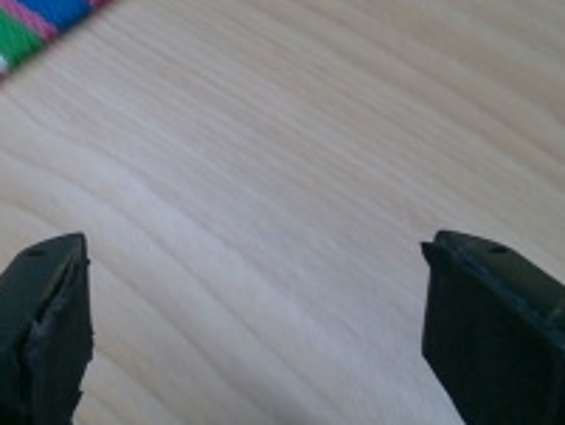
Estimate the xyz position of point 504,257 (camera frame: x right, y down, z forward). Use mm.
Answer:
(32, 7, 93)

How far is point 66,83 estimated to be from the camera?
183mm

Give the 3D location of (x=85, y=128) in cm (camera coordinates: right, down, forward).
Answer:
(-5.8, -2.5, 17.6)

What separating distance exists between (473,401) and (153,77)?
0.14 m

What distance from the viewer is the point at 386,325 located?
0.505ft

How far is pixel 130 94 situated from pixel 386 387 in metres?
0.11

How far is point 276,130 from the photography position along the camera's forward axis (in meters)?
0.18

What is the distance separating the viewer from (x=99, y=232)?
0.523 ft

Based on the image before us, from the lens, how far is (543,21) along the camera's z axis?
21.1 centimetres

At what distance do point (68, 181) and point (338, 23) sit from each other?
0.331ft

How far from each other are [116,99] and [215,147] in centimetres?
3.5

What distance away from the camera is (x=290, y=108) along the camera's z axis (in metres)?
0.18

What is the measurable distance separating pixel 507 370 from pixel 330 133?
0.11 meters

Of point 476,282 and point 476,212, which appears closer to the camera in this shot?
point 476,282

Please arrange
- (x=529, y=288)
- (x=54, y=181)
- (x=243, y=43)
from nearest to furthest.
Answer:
1. (x=529, y=288)
2. (x=54, y=181)
3. (x=243, y=43)

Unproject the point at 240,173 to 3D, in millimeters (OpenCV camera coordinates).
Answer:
(-12, -11, 172)

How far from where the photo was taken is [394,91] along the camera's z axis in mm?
191

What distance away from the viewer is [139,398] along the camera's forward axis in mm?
139

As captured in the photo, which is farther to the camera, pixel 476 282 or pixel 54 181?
pixel 54 181

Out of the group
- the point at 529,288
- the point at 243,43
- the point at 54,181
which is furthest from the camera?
the point at 243,43

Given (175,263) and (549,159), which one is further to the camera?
(549,159)

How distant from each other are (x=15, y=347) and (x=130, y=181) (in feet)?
0.35

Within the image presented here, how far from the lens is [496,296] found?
0.08 metres
